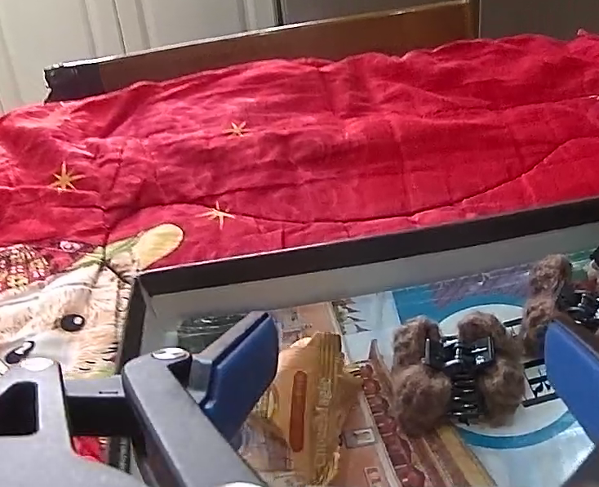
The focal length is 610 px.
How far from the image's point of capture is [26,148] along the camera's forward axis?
460 mm

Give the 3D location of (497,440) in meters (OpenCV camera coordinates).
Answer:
(0.077, 0.081, 0.228)

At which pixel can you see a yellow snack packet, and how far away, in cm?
(315, 403), 21.7 cm

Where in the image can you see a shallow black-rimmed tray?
(425, 235)

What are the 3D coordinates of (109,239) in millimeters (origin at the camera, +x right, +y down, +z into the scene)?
(-122, -1, 378)

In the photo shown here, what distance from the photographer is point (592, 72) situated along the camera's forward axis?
45.9 centimetres

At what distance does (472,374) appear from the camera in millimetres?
224

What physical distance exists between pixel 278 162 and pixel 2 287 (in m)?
0.200

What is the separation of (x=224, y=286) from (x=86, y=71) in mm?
414

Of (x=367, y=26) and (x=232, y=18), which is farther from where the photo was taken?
(x=232, y=18)

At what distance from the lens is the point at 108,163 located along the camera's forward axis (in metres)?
0.430

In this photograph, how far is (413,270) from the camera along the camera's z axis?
0.292 m

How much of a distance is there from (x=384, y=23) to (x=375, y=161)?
0.257 m

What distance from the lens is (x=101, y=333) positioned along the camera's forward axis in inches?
12.26

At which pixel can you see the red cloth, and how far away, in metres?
[343,141], 0.408 metres

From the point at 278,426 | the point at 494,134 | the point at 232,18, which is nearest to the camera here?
the point at 278,426

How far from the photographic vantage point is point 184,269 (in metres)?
0.284

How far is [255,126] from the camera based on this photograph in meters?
0.442

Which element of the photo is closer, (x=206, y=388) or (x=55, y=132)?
(x=206, y=388)

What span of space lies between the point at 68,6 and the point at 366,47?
1.296 meters
